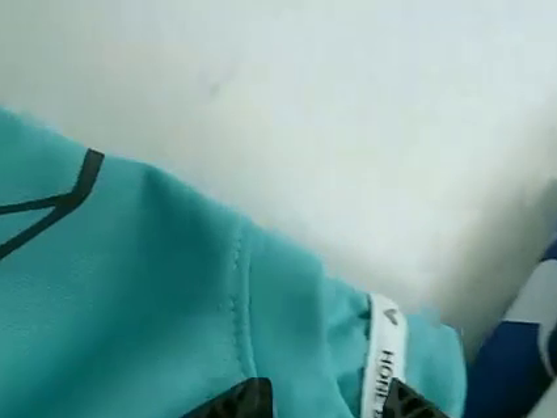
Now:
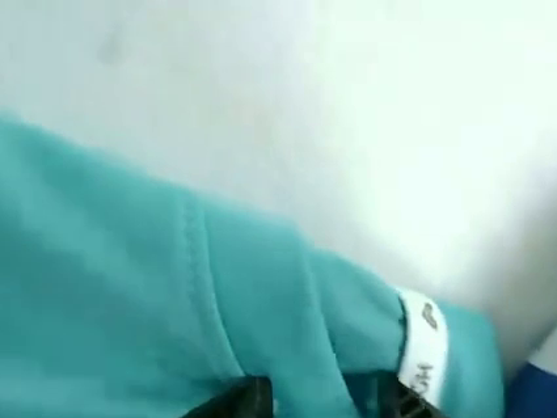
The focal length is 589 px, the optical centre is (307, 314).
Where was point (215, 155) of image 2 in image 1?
[275, 170]
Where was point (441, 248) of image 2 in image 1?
[432, 241]
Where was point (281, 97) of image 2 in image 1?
[321, 132]
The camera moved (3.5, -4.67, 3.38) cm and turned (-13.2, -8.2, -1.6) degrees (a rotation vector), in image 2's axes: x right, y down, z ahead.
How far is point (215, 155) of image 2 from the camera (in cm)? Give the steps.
Match in image 1: (275, 170)
Lens distortion: small
Corrected for the turn = (275, 170) rotated by (13.2, 8.2, 1.6) degrees = (367, 14)
Shift in x = 367 - 215 = 152 px
Pixels from centre = 367 - 307 = 60 px
Depth = (focal length * move right - pixels from centre * move ahead) / shift = (589 * 3.5 - 60 * 3.38) / 152 = (2061.5 - 202.8) / 152 = 1858.7 / 152 = 12.2 cm
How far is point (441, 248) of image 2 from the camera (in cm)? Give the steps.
Match in image 1: (432, 241)
Lens distortion: small
Corrected for the turn = (432, 241) rotated by (13.2, 8.2, 1.6) degrees = (538, 95)
Shift in y = 95 - 248 = -153 px
Pixels from centre = 95 - 314 = -219 px
Depth = (focal length * move down - pixels from centre * move ahead) / shift = (589 * (-4.67) - (-219) * 3.38) / (-153) = (-2750.63 - (-740.22)) / (-153) = -2010.41 / (-153) = 13.1 cm
